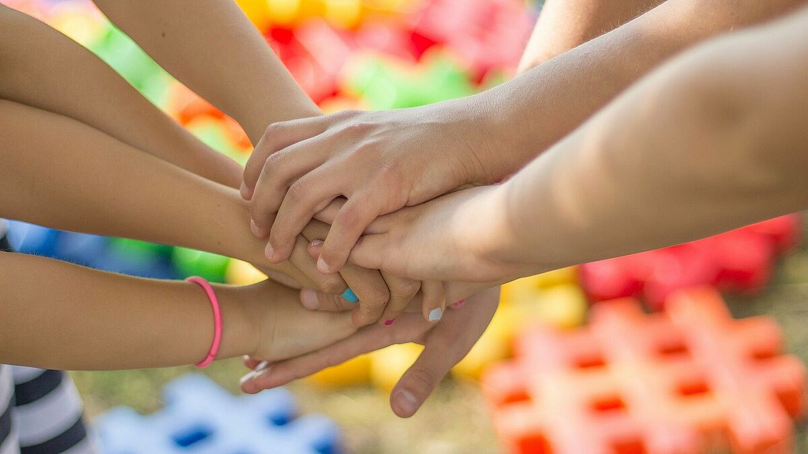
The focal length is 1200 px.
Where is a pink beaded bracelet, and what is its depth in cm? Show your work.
Location: (215, 321)
Edge pixels: (206, 280), (213, 361)
Size in the image = √((213 − 206)² + (361 − 280)²) = 81 px
True size ≈ 5.4 cm
Distance = focal length × true size ÷ size in the image = 1200 × 5.4 ÷ 81 = 80.0 cm
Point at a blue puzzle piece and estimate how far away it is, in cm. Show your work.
Location: (217, 422)
Edge pixels: (95, 422), (338, 427)
Size in the image = √((338 − 95)² + (427 − 422)²) = 243 px
True size ≈ 21.3 cm
Distance = focal length × true size ÷ size in the image = 1200 × 21.3 ÷ 243 = 105.2 cm
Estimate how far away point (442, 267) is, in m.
0.721
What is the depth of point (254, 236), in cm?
81.3
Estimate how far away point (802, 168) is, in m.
0.546
